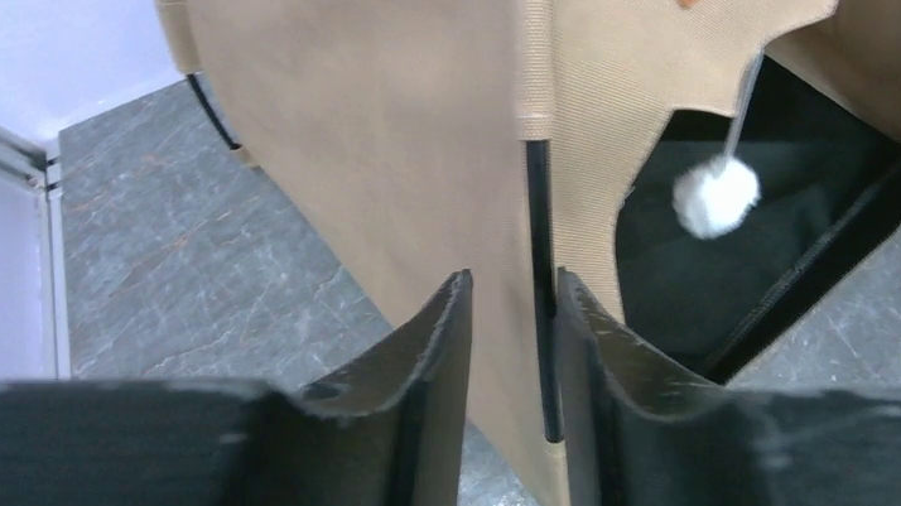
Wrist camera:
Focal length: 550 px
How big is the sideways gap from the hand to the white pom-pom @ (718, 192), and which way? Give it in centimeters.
10.3 centimeters right.
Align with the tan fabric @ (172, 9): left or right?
Left.
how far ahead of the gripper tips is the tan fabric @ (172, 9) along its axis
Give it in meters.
About 0.201 meters.
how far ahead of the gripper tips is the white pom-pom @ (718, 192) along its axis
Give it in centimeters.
About 10.3 centimeters.
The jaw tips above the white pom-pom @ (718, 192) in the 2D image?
No.
